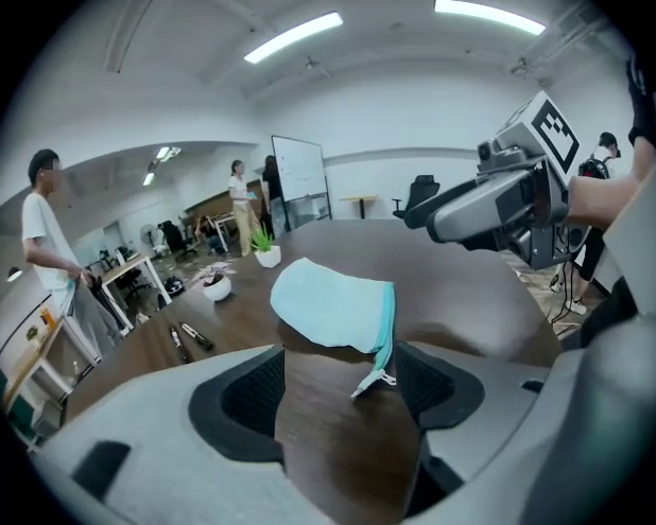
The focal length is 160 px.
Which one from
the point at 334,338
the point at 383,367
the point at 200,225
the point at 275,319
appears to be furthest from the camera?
the point at 200,225

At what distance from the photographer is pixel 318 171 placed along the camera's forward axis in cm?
258.5

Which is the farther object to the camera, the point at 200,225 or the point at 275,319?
the point at 200,225

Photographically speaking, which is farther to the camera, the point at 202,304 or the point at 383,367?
the point at 202,304

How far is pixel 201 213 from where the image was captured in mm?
4352

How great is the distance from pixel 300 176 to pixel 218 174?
3.08 metres

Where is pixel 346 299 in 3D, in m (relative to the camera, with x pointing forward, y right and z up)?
(0.244, 0.029, -0.058)

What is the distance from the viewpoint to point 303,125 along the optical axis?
8.101 feet

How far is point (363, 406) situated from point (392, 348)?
0.08m

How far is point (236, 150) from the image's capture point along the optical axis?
121.90 inches

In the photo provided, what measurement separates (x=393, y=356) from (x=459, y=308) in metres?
0.14

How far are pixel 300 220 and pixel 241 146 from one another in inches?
82.52

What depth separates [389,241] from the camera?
47.7 cm

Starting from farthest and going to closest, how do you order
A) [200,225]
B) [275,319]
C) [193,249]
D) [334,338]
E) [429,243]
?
[193,249], [200,225], [429,243], [275,319], [334,338]

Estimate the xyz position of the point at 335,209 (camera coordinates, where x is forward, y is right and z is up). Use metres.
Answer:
(3.101, 0.153, 1.058)

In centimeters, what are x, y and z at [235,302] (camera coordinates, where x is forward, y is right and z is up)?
(30.7, -19.4, -8.3)

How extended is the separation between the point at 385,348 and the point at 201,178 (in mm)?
5847

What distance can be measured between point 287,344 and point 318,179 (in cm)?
288.0

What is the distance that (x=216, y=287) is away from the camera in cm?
29.9

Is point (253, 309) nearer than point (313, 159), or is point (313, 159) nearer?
point (253, 309)

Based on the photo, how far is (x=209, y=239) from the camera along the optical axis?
3195 millimetres

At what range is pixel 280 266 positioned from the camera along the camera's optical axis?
0.43 m

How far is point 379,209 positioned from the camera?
2.80 meters
